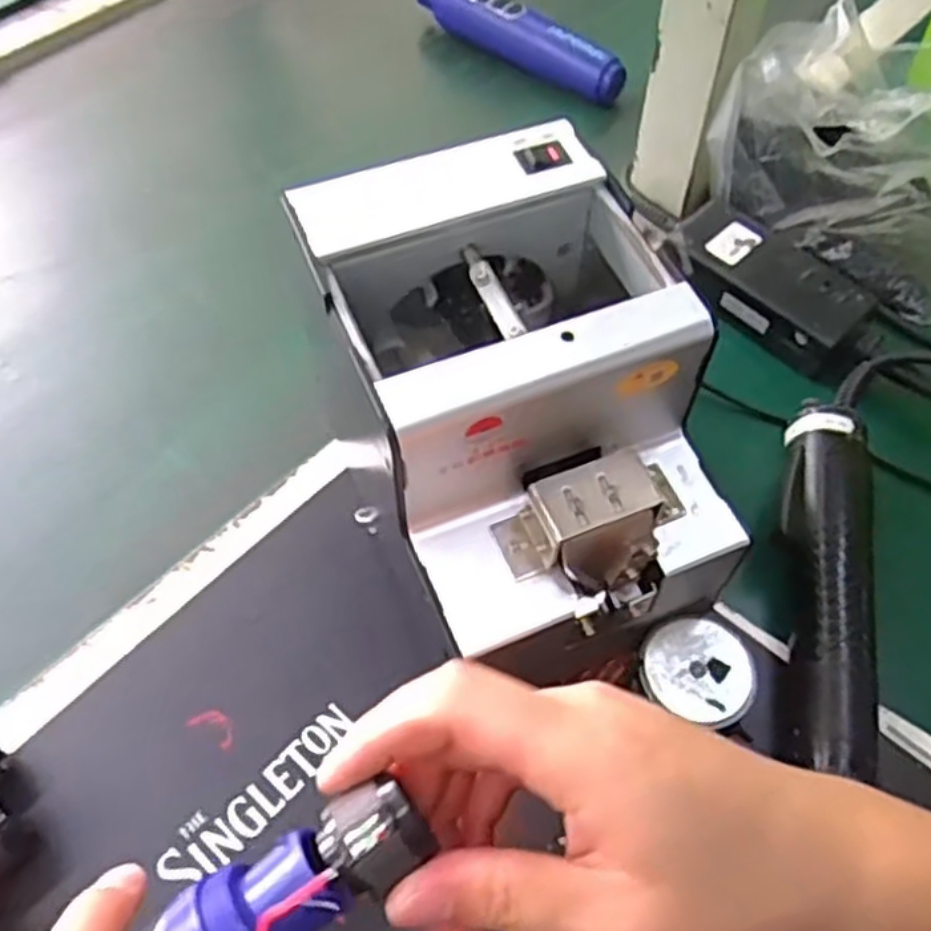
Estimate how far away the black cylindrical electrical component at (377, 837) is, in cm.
24.6
